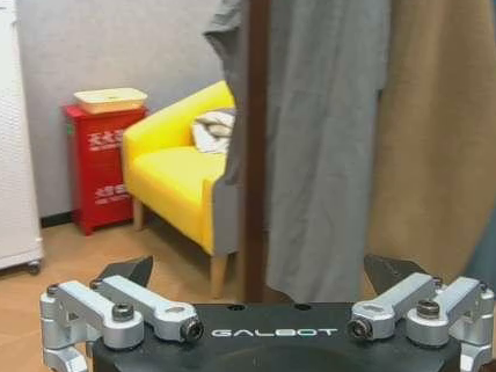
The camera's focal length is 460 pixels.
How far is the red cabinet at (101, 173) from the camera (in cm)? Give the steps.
Physical span ≈ 54.1 cm
Edges: (100, 225), (104, 114)
Apparent span = √((104 - 100)² + (225 - 114)²) = 111 px
Depth = focal length × physical span / apparent span = 460 × 54.1 / 111 = 224.2 cm
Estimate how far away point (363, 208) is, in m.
0.398
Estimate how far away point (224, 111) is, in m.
2.203
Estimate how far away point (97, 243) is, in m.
2.092
